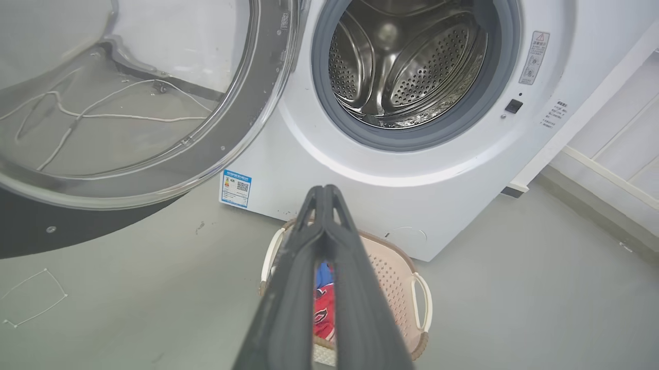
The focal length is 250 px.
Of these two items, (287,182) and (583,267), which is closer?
(287,182)

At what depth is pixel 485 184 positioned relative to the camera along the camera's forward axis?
0.538 meters

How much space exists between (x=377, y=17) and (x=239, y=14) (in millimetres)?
574

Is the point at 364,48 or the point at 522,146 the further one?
the point at 364,48

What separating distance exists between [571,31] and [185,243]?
831 mm

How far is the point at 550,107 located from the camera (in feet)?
1.402

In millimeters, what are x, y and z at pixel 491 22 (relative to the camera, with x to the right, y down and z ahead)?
(263, -250, 391)

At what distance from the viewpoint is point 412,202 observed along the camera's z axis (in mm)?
590

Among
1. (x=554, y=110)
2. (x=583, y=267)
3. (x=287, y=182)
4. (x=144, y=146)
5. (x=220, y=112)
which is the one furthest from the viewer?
(x=583, y=267)

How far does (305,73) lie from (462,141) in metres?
0.338

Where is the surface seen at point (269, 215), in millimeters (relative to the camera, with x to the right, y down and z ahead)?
(-156, 99, 675)

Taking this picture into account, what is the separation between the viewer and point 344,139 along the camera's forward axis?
531 mm

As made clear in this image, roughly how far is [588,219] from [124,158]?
2.020 meters

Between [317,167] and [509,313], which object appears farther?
[509,313]

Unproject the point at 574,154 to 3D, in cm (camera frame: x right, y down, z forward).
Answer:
(154.5, -15.2, 151.3)

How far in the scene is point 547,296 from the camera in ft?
2.612

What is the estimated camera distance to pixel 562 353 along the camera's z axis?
647mm

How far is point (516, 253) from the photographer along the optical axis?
923mm

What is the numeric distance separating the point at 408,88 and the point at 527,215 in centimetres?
90.1

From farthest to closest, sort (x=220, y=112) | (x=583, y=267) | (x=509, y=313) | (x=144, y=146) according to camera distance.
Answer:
(x=583, y=267), (x=509, y=313), (x=220, y=112), (x=144, y=146)

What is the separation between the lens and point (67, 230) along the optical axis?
10.14 inches

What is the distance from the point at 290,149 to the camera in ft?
1.763

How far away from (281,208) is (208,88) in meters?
0.393
